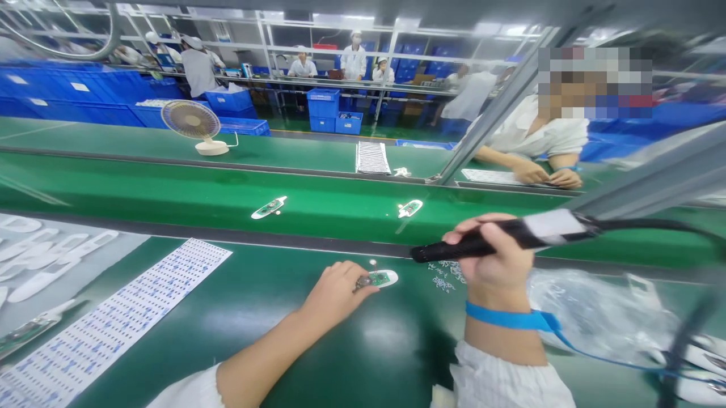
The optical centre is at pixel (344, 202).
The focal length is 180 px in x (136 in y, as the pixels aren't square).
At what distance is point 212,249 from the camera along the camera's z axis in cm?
38.1

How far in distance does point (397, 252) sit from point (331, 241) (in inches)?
6.03

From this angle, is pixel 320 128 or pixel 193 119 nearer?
pixel 193 119

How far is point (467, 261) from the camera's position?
0.24 m

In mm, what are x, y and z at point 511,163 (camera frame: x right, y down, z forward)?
(655, -204, 687)

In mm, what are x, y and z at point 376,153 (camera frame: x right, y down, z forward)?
(135, -271, 742)

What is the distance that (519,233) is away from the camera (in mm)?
182

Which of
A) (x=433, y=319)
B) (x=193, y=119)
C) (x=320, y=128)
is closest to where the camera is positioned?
(x=433, y=319)

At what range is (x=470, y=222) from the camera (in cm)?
22.0

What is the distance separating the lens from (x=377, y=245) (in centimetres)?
39.6

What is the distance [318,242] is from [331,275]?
0.12 m

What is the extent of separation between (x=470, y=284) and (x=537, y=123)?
101.5cm

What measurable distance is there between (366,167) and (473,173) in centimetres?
43.7

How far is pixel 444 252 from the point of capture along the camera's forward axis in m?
0.26

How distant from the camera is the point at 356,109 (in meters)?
4.12

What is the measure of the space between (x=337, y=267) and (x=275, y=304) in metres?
0.14

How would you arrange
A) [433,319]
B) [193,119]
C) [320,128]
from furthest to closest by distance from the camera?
[320,128]
[193,119]
[433,319]

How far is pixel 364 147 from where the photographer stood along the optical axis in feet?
2.58

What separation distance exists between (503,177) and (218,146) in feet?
3.78

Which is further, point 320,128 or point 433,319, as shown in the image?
point 320,128

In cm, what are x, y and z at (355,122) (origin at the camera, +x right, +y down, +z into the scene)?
(16.9, -169.4, 279.3)

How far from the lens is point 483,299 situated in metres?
0.21
